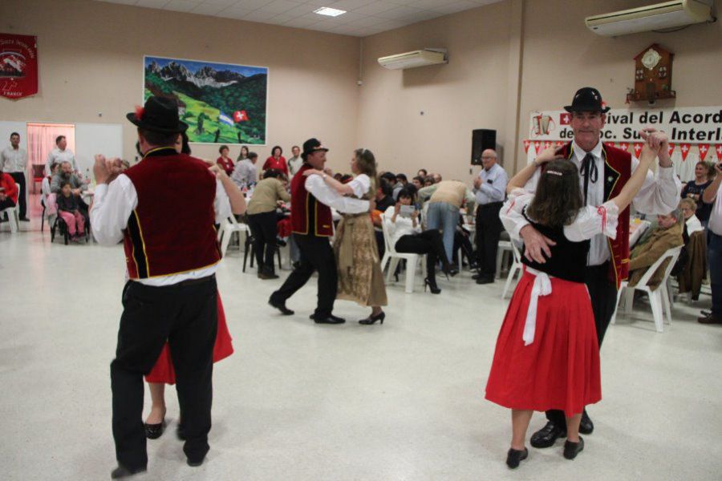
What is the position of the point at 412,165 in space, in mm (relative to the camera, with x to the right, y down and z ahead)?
(1040, -1508, 12469)

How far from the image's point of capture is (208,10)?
39.0 feet

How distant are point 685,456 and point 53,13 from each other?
11917mm

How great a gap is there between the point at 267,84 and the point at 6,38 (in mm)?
4804

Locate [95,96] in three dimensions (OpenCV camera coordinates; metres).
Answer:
(-5.00, -2.71, 11.69)

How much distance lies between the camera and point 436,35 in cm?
1155

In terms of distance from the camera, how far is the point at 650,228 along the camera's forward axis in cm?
571

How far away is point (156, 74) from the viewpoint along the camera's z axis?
12062 mm

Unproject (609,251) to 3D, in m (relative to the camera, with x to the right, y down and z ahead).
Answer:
(1.09, 0.05, 2.73)

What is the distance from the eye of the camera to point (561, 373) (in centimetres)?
259

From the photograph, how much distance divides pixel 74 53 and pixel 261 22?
12.1 ft

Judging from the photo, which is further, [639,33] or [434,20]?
[434,20]

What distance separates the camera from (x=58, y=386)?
11.3 feet

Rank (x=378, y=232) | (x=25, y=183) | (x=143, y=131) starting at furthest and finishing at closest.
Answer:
(x=25, y=183)
(x=378, y=232)
(x=143, y=131)

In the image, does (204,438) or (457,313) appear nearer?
(204,438)

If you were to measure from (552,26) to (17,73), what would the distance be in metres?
9.12

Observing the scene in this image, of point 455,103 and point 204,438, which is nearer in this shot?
point 204,438

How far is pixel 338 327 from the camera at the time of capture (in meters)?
4.86

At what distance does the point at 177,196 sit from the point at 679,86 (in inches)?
293

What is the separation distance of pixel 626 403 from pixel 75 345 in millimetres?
3493

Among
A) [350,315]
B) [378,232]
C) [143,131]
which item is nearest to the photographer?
[143,131]

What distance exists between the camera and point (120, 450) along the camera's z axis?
233 cm

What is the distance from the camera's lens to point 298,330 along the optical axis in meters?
4.73
